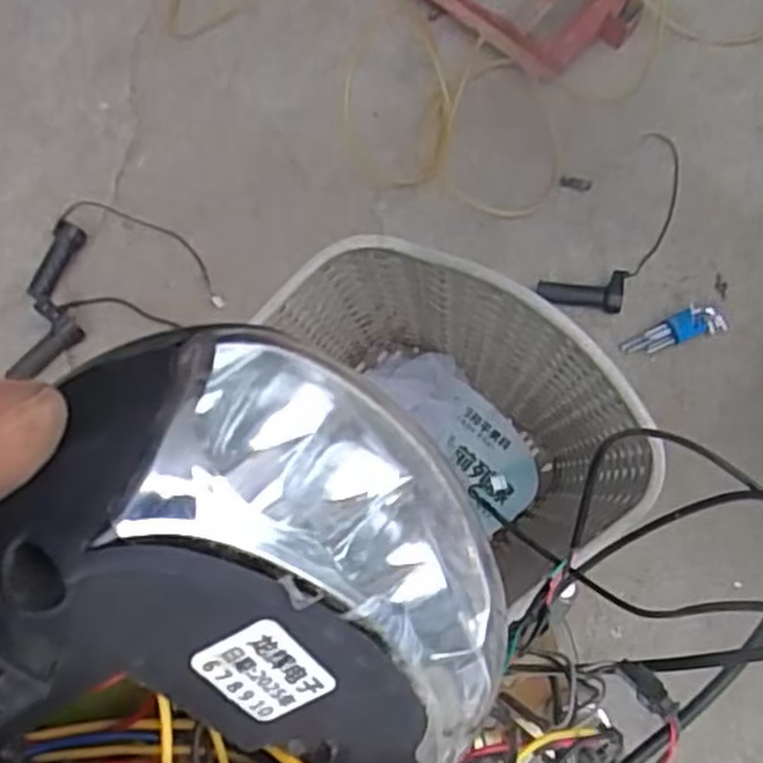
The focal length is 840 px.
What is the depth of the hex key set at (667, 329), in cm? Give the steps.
Edges: (620, 346), (723, 315)
Actual size ≈ 17.4 cm
Size in pixels = √((723 − 620)² + (346 − 315)²) = 108 px
Depth = focal length × actual size ÷ size in pixels = 840 × 17.4 ÷ 108 = 135.3 cm
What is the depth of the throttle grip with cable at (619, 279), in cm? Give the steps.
Edges: (675, 142), (553, 305)
Actual size ≈ 33.7 cm
Size in pixels = √((675 − 553)² + (305 − 142)²) = 204 px
Depth = focal length × actual size ÷ size in pixels = 840 × 33.7 ÷ 204 = 138.8 cm
